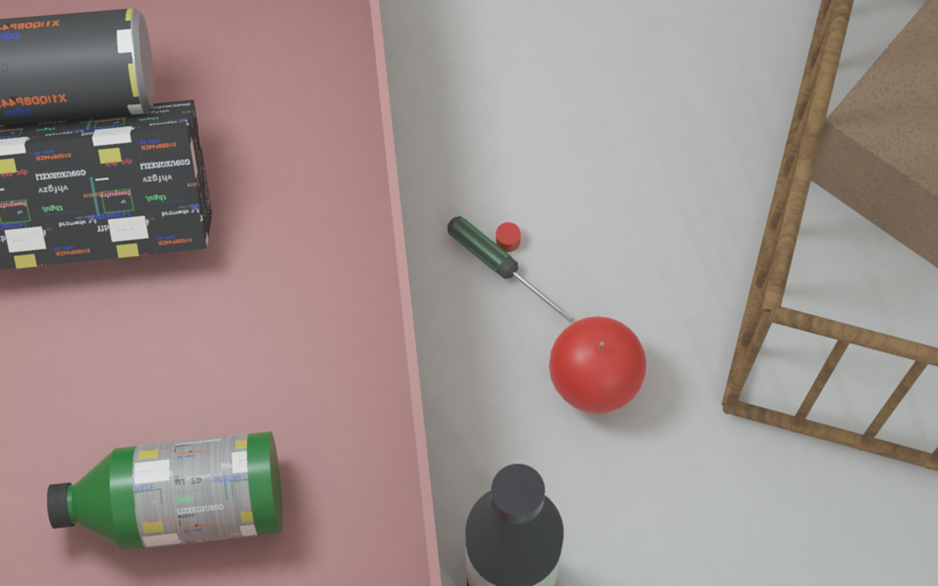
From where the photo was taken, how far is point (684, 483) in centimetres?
113.4

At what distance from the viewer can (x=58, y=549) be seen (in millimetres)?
1115

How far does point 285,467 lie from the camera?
1.14 meters

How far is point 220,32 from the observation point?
1276 mm

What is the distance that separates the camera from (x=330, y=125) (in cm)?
124.3

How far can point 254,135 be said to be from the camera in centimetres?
124.0

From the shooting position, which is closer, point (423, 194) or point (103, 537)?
point (103, 537)

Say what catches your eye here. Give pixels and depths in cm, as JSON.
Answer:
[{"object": "screwdriver", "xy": [493, 256], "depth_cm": 118.4}, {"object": "bottle", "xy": [514, 532], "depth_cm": 92.2}]

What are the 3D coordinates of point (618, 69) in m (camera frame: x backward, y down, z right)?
(-1.265, -0.175, 0.117)

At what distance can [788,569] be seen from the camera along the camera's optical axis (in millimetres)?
1110

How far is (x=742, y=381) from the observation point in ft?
3.58

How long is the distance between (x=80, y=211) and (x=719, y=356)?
1.535ft

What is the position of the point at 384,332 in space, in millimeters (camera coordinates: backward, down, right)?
(-1176, 29, -62)

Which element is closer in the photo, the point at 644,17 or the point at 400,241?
the point at 400,241

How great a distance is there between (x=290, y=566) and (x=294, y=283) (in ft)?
0.69

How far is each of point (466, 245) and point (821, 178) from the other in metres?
0.27

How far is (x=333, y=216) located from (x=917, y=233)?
431 millimetres

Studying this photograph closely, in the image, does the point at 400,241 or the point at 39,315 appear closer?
the point at 400,241
